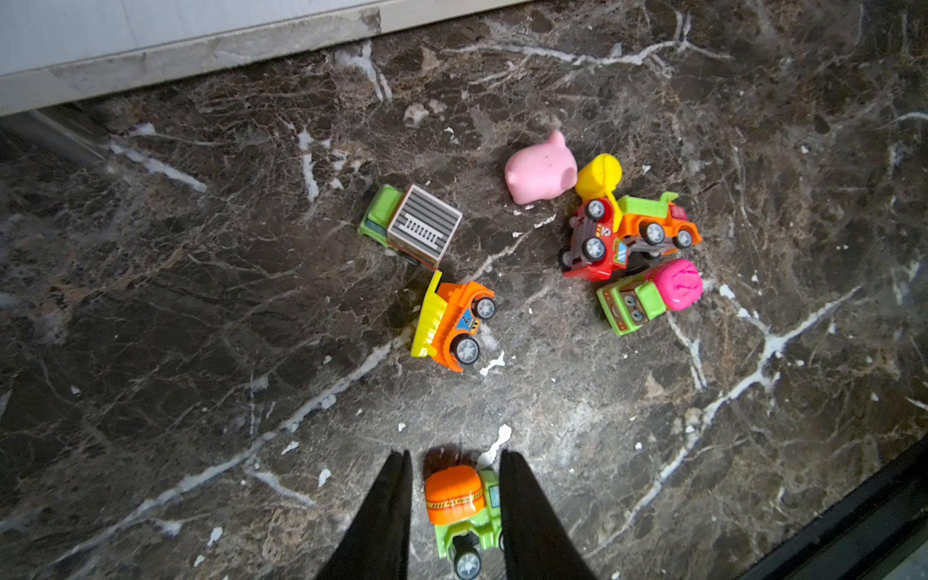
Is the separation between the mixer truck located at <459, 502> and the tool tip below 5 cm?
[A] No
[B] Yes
A
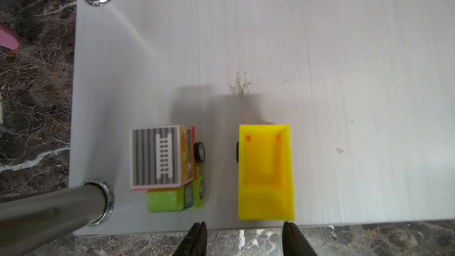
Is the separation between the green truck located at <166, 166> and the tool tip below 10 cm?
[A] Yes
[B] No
A
